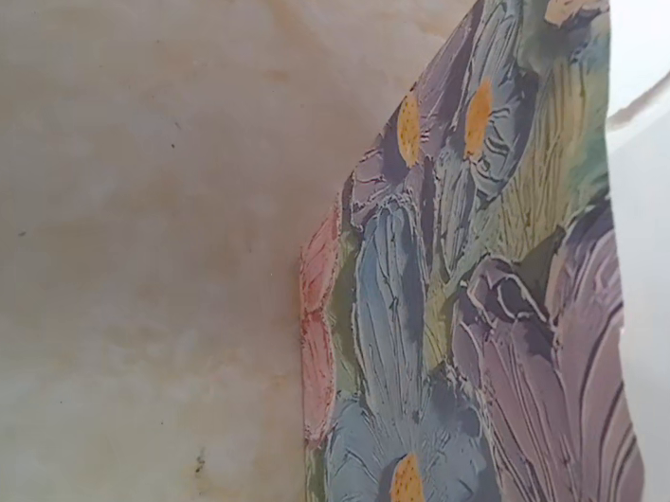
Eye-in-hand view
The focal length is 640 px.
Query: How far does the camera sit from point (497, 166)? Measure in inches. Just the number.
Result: 5.8
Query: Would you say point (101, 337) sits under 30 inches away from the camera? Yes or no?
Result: yes
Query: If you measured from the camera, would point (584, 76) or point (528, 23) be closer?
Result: point (584, 76)
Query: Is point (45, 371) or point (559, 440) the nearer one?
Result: point (559, 440)
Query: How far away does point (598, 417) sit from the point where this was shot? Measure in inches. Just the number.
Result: 3.8
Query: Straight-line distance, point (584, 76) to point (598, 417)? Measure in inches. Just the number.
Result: 2.4
